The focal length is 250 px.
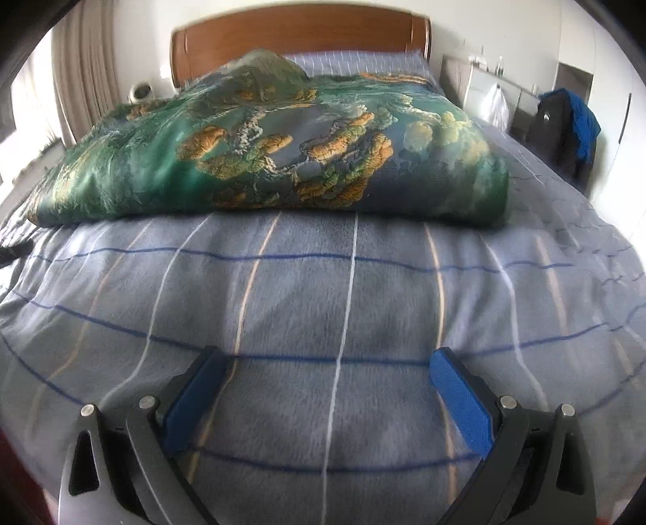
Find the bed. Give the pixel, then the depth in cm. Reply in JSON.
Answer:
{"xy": [343, 306], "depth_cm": 11.3}

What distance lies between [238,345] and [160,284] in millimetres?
61

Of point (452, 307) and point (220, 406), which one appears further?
point (452, 307)

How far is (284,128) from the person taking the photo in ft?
0.439

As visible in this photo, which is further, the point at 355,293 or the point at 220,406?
the point at 355,293

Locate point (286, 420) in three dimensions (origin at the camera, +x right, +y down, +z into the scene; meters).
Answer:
(-0.015, 0.055, 0.082)

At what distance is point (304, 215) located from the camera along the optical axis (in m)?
0.153

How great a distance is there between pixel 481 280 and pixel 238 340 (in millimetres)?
135

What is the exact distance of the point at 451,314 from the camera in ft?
0.367

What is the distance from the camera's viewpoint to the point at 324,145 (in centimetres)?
13.3

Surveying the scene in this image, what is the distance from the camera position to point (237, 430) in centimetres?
7.8

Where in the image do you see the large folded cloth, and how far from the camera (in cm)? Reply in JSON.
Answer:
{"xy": [282, 153], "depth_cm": 13.2}

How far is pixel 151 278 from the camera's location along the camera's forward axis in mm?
118

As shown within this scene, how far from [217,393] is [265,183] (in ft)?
0.381

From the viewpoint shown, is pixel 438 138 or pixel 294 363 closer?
pixel 294 363

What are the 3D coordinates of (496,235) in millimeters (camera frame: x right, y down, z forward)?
(128, -31, 154)

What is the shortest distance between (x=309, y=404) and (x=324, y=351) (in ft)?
0.077

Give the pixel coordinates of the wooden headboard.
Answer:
(298, 36)

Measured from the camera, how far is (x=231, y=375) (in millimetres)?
94

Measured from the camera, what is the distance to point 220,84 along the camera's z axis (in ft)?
0.501
